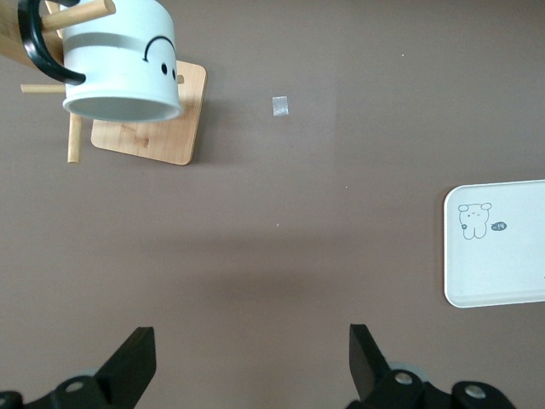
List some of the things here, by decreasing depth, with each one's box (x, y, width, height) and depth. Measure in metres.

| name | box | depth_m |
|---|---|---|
| white tray | [444, 180, 101, 128] | 0.578 |
| silver tape piece | [272, 96, 17, 21] | 0.541 |
| wooden mug rack | [0, 0, 207, 165] | 0.534 |
| white mug | [19, 0, 164, 122] | 0.255 |

